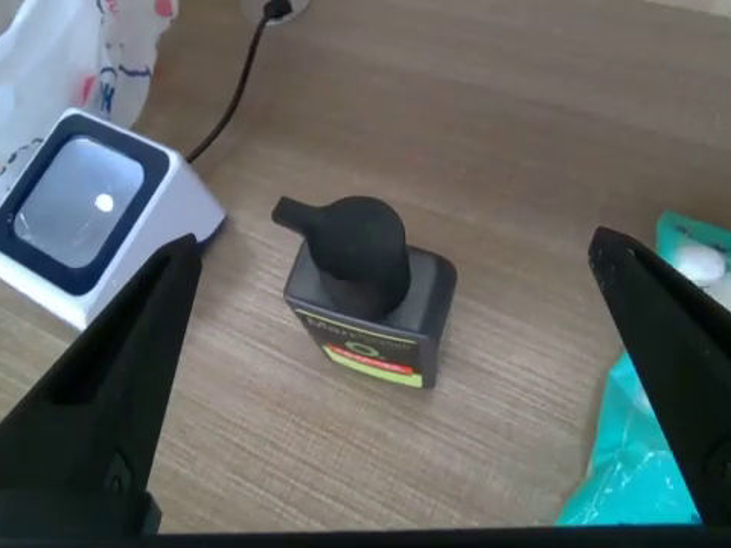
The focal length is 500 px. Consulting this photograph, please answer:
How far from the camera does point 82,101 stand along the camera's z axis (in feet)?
1.067

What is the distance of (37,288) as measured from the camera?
0.879 ft

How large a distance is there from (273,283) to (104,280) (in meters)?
0.098

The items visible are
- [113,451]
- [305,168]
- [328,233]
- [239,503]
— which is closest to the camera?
[113,451]

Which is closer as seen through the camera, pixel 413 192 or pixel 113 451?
pixel 113 451

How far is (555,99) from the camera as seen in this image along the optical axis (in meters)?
0.357

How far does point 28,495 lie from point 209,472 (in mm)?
233

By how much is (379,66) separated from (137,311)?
0.340 m

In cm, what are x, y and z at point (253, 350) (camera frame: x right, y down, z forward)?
(-6.8, 4.7, 30.0)

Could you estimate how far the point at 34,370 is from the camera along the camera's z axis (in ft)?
0.996

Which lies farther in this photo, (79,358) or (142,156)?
(142,156)

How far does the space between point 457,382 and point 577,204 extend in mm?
141

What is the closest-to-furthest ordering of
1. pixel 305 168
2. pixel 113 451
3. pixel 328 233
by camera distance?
pixel 113 451 < pixel 328 233 < pixel 305 168

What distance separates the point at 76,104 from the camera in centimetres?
32.3

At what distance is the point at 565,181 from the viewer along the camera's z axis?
1.077 ft

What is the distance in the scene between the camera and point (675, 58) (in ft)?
1.191

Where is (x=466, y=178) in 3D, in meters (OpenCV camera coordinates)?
(0.068, -0.064, 0.336)

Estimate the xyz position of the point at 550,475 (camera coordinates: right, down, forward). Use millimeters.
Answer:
(96, 105, 259)

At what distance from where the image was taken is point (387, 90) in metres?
0.375

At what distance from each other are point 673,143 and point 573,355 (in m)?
0.168

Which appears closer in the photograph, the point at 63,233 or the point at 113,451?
the point at 113,451

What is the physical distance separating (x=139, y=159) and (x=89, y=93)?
0.269ft

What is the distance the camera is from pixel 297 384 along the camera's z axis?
0.291 m
